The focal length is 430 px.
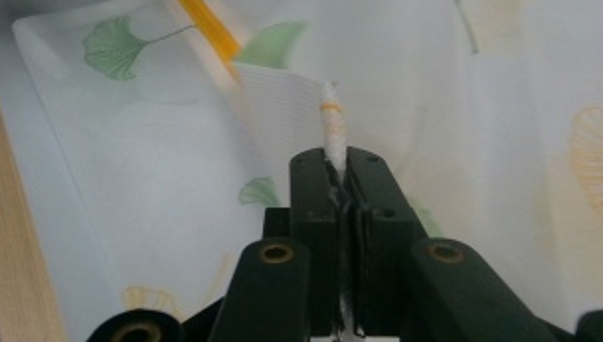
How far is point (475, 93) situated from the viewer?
0.211m

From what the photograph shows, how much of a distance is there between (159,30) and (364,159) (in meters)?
0.177

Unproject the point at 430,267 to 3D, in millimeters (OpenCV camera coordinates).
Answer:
(21, 16, 69)

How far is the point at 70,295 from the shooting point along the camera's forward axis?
0.560 feet

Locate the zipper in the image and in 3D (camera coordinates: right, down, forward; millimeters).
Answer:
[206, 16], at (-54, -88, 243)

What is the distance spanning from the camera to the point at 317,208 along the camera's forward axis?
0.084 m

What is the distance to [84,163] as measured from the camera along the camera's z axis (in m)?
0.199

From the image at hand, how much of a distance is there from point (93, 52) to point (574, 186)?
0.245m

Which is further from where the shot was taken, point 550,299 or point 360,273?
point 550,299

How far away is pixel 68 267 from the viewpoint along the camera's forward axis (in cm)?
17.6

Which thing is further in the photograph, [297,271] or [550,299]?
[550,299]

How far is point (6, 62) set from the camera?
0.767 feet

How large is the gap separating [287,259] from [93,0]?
0.246 metres

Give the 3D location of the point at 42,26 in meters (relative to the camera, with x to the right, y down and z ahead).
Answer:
(-0.145, -0.081, 0.235)

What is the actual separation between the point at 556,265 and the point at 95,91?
0.224 m

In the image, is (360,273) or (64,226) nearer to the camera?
(360,273)

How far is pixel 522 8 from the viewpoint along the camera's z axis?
0.777 feet

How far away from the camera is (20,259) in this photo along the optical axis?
0.637 ft
